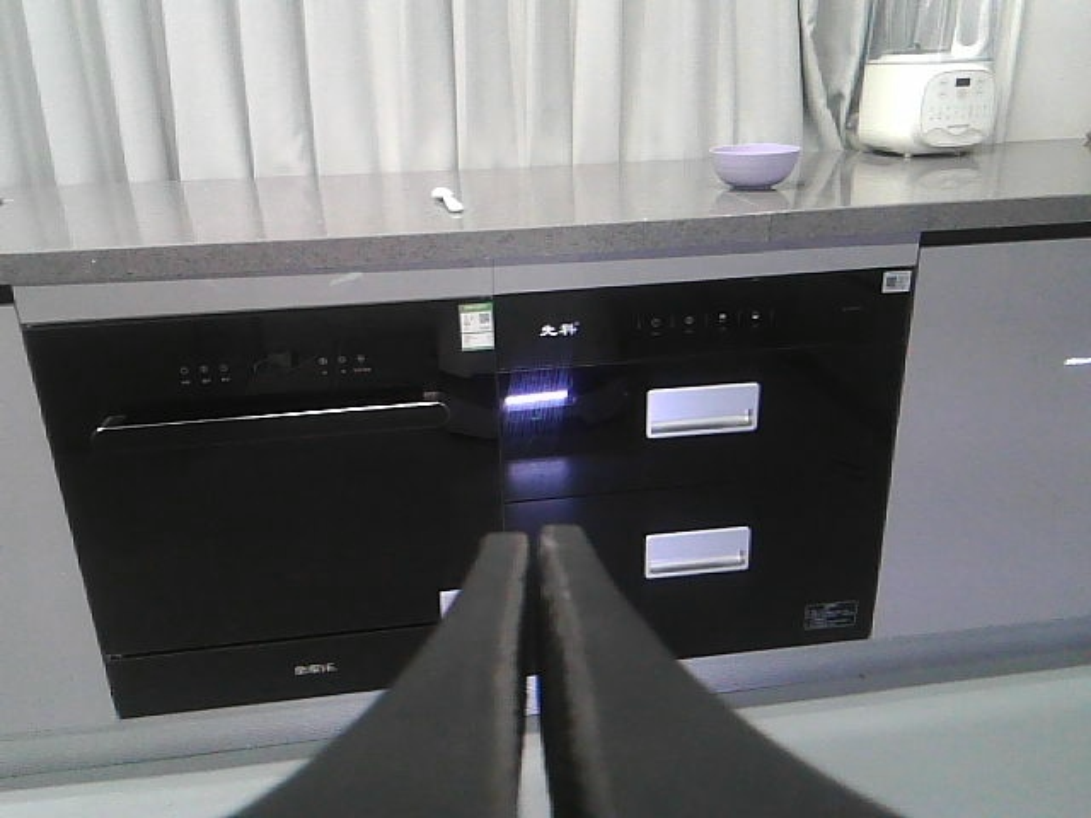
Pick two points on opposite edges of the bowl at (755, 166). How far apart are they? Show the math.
Actual size ~ 11.2 cm
Edge pixels: (715, 166), (793, 166)
Size in pixels = 793 - 715 = 78 px
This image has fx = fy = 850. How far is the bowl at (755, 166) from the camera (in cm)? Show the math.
Depth = focal length * actual size / size in pixels = 850 * 11.2 / 78 = 122.1 cm
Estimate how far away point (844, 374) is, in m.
1.22
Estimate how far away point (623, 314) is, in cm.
115.1
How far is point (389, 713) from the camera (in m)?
0.07
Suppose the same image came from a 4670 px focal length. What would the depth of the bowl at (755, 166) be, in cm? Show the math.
Depth = focal length * actual size / size in pixels = 4670 * 11.2 / 78 = 670.6 cm
